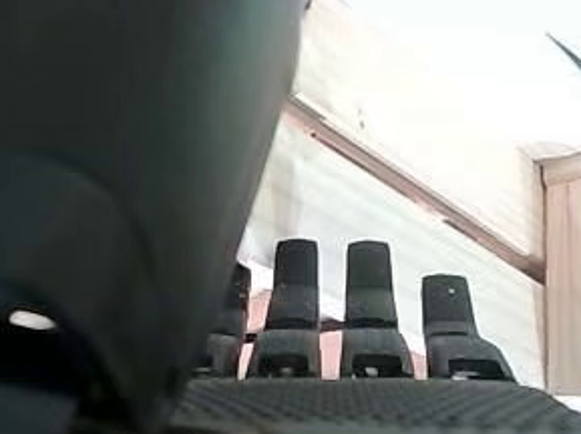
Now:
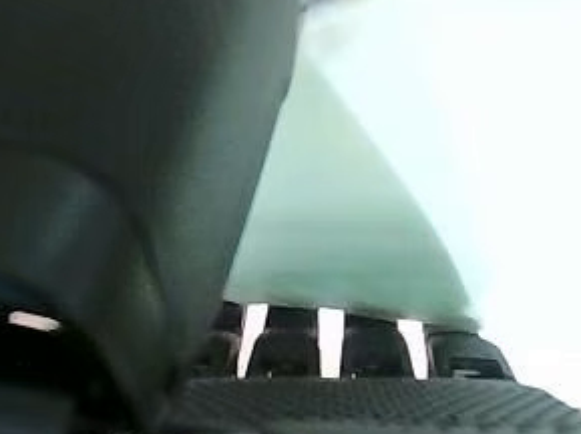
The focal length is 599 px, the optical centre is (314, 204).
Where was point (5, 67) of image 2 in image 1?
on the gripper
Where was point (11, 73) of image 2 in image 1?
on the gripper
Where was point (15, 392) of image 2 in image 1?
on the gripper
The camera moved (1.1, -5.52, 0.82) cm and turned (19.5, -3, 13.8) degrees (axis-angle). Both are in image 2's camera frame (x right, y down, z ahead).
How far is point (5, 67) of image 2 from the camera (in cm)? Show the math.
Same point in image 1: it moves with the camera, so can't triangulate
Depth ≈ 5.5 cm
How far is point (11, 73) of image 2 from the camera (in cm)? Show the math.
Same point in image 1: it moves with the camera, so can't triangulate
Depth ≈ 5.4 cm
